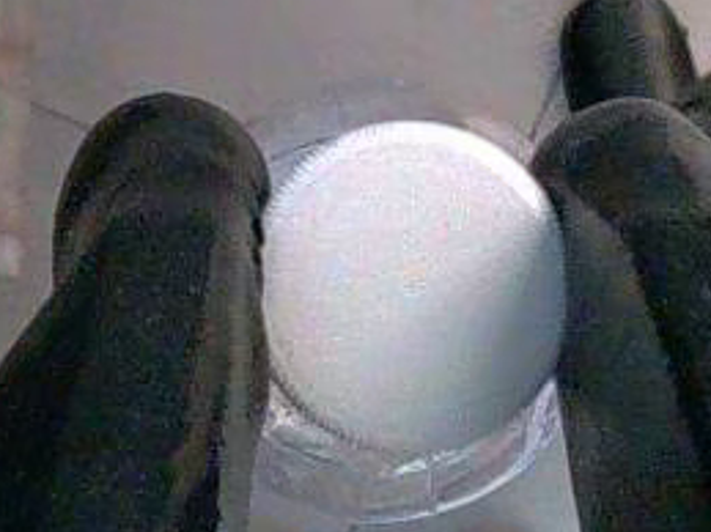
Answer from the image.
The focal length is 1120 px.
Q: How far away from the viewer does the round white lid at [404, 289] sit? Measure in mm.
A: Approximately 93 mm
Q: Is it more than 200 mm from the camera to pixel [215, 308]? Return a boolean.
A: False
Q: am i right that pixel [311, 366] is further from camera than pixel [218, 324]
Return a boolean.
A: True
